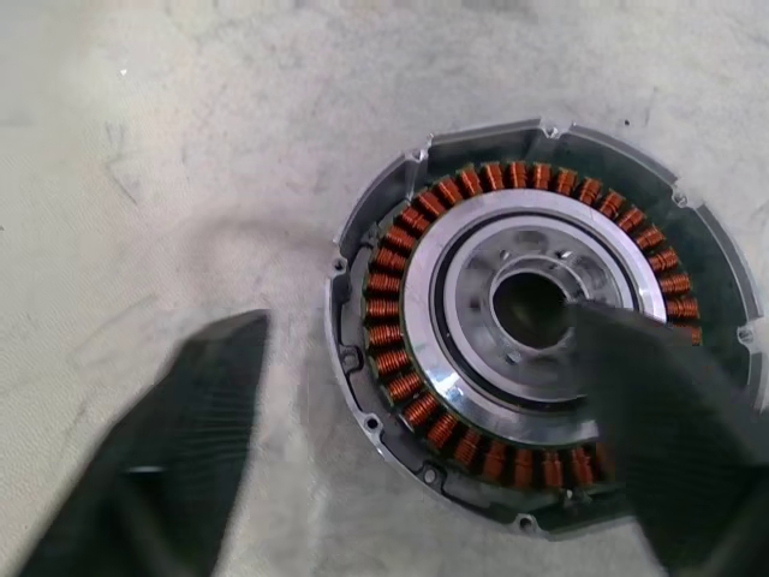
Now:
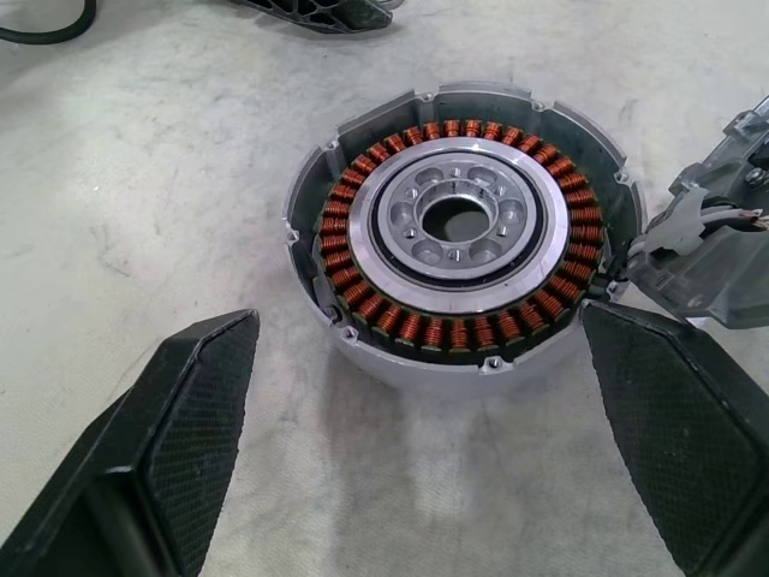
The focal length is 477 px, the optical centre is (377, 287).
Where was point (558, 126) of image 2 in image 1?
[689, 230]
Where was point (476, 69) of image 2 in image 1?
[611, 88]
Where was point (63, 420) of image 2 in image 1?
[20, 356]
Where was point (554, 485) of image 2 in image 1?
out of view
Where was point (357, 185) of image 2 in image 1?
[433, 217]
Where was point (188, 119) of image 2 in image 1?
[256, 20]
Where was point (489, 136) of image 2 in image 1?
[606, 210]
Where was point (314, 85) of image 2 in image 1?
[417, 34]
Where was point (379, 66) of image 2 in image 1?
[500, 38]
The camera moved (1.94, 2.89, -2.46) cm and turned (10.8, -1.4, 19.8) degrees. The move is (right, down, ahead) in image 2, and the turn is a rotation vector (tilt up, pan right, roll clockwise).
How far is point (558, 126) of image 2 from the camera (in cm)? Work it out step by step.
Match in image 1: (689, 230)
Lens distortion: small
Corrected for the turn = (689, 230) rotated by (-10.8, 1.4, -19.8) degrees = (675, 215)
Parallax in x = 675 - 558 = 117 px
Pixels from centre = 675 - 377 = 298 px
Depth = (focal length * move right - pixels from centre * move ahead) / parallax = (477 * 1.94 - 298 * (-2.46)) / 117 = (925.38 - (-733.08)) / 117 = 1658.46 / 117 = 14.2 cm
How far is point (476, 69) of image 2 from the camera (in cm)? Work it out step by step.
Match in image 1: (611, 88)
Lens distortion: small
Corrected for the turn = (611, 88) rotated by (-10.8, 1.4, -19.8) degrees = (546, 120)
Parallax in x = 546 - 476 = 70 px
Pixels from centre = 546 - 377 = 169 px
Depth = (focal length * move right - pixels from centre * move ahead) / parallax = (477 * 1.94 - 169 * (-2.46)) / 70 = (925.38 - (-415.74)) / 70 = 1341.12 / 70 = 19.2 cm
